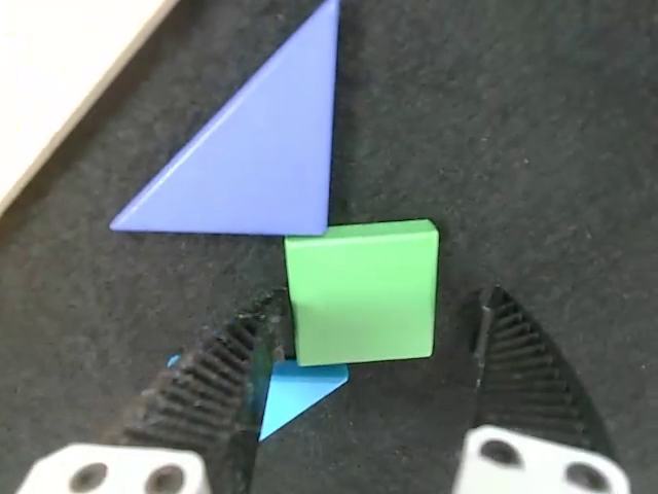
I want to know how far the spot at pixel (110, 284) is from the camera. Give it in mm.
approximately 117 millimetres

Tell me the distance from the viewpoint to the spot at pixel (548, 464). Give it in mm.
approximately 72 millimetres

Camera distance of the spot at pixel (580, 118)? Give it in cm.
approximately 10.6 centimetres

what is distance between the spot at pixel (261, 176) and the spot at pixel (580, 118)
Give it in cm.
approximately 7.3 centimetres

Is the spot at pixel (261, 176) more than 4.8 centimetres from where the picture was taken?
yep

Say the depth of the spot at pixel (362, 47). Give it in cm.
approximately 9.7 centimetres

